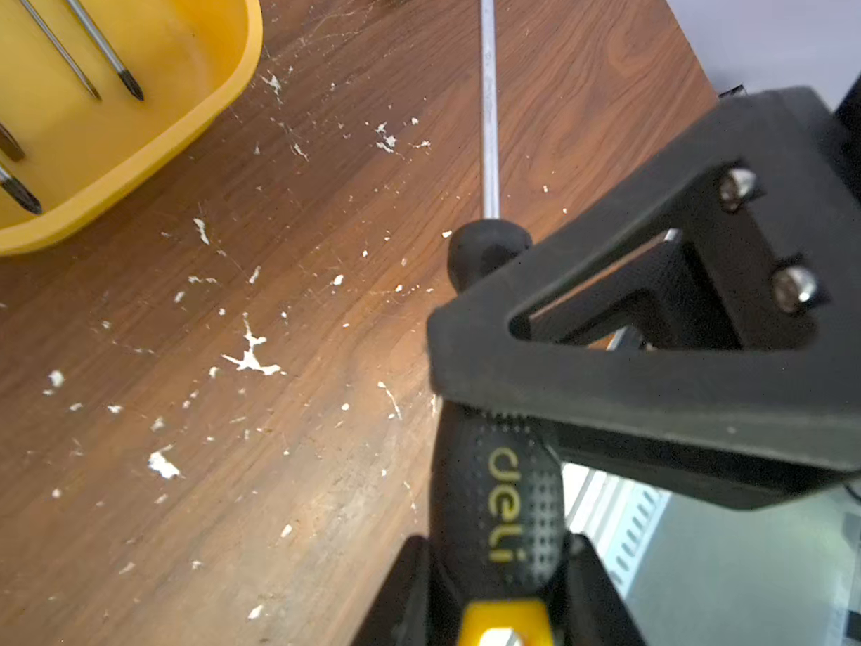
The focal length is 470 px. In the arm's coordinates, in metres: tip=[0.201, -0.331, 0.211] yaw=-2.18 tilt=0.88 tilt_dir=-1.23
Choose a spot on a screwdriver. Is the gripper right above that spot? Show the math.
Screwdriver: pixel (498, 474)
Going straight down, the gripper lands at: (493, 541)
Error right in the picture ≈ -0.009 m
Error up in the picture ≈ 0.015 m
Picture right, in the arm's axes = (cos(yaw), sin(yaw)) = (cos(-2.18), sin(-2.18)) = (-0.572, -0.820)
Picture up, in the arm's axes = (-sin(yaw), cos(yaw)) = (0.820, -0.572)
Move = error right × picture right + error up × picture up = -0.009 × (-0.572, -0.820) + 0.015 × (0.820, -0.572) = (0.017, -0.001) m
New position = tip + move = (0.201, -0.331) + (0.017, -0.001) = (0.218, -0.332) m
Length of the move = √(0.017² + (-0.001)²) = 0.017 m
Lined up (within 0.02 m)? 0.017 < 0.02, so yes
